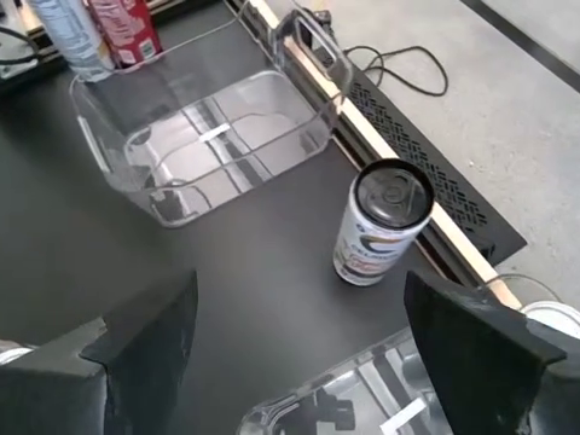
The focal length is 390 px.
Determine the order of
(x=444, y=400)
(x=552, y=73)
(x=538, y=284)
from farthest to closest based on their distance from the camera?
(x=552, y=73) → (x=538, y=284) → (x=444, y=400)

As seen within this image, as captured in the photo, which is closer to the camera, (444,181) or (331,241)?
(331,241)

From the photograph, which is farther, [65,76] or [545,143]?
[545,143]

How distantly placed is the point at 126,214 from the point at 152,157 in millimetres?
79

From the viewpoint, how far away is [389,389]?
14.26 inches

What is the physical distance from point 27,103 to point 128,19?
0.626 feet

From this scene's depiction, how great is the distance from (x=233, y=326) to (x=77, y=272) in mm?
183

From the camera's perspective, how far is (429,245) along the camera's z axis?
0.412 m

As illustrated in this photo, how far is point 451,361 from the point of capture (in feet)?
0.282

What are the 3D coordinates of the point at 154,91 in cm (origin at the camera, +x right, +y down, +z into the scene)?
(-16.8, -15.6, 47.6)

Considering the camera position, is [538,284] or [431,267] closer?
[431,267]

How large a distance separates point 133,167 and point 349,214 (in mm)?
299

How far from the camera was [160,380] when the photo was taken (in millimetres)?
77

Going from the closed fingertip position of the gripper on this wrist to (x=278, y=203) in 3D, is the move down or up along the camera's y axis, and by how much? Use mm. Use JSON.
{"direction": "up", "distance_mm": 35}

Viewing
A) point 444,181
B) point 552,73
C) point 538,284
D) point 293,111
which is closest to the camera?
point 293,111

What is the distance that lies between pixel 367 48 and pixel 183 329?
5.895ft

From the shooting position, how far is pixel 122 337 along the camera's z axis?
6.5cm

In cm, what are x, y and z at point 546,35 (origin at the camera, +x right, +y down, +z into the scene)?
(106.6, -75.8, 171.0)

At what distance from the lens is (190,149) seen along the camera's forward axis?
47.6 cm

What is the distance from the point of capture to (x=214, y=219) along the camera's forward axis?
1.436 feet

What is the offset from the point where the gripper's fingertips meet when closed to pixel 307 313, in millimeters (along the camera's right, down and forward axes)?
(14, 76, 284)

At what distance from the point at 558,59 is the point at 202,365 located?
189.4 centimetres

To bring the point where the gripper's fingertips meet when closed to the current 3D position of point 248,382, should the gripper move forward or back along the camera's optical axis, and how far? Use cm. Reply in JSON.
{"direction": "forward", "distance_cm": 25.7}

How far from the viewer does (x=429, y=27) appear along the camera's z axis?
1.751m

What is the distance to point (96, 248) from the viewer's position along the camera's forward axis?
42.3cm

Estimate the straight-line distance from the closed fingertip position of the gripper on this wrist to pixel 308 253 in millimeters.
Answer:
312

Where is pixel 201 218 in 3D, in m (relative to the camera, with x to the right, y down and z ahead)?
(-0.101, 0.001, 0.439)
